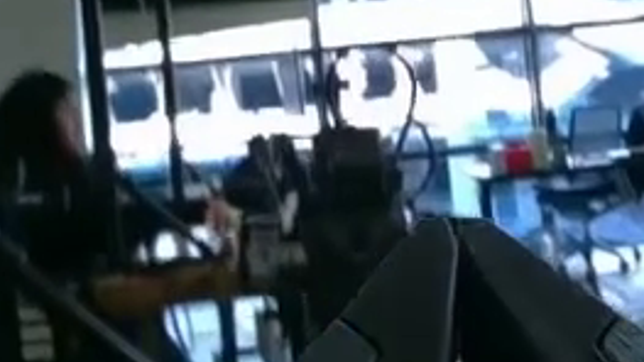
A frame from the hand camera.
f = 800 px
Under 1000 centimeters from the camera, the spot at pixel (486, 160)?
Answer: yes
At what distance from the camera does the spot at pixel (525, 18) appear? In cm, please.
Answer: 446.1
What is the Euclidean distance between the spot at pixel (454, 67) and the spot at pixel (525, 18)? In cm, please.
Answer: 49.5
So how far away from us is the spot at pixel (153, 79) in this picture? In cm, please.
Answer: 389.3
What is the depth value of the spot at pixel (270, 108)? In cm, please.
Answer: 454.2
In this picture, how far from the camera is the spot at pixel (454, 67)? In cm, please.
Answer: 452.6
